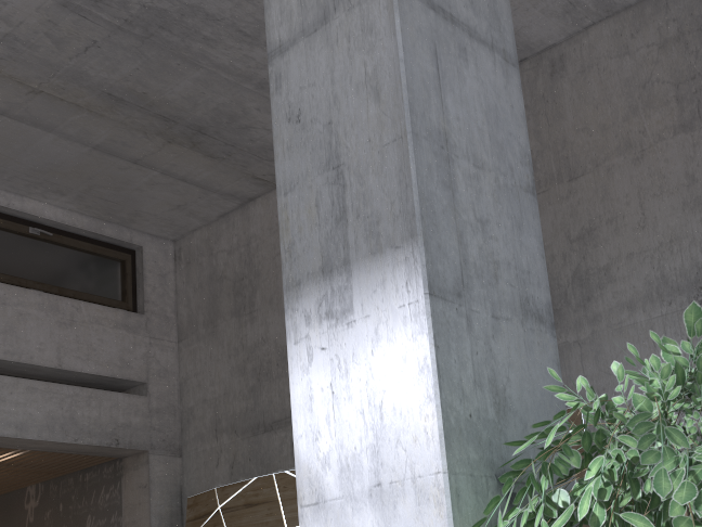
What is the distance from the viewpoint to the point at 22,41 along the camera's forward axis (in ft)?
18.9

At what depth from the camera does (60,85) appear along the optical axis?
6171 millimetres

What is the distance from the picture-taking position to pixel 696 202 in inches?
204

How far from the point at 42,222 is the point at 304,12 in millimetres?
5770

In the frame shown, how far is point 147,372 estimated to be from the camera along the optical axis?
7.77 metres

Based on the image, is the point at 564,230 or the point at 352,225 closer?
the point at 352,225

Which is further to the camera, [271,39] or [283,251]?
[271,39]

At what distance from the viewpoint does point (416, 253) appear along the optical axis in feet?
6.32

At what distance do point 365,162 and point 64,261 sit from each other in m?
6.05

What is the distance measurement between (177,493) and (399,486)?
612 cm

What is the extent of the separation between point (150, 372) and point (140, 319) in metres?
0.45

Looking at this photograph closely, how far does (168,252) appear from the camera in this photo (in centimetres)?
836

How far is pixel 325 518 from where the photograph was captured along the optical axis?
193 centimetres

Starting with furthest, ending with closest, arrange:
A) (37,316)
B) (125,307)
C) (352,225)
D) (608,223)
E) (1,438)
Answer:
(125,307) > (37,316) > (1,438) > (608,223) > (352,225)

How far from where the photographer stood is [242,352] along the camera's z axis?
7.51m

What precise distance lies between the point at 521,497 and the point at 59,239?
21.6ft

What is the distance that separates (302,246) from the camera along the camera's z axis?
2163 mm

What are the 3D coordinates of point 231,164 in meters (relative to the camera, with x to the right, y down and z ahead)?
(-0.88, -0.72, 7.24)

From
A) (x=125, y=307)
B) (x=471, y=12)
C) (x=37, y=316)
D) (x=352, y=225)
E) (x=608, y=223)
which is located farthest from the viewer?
(x=125, y=307)

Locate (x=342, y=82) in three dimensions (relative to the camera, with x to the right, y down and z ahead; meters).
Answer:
(-0.02, -0.40, 2.19)

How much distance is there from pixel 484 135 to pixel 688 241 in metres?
3.29

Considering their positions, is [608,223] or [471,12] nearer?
[471,12]

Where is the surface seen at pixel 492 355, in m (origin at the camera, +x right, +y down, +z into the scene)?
(0.30, 0.19, 1.99)
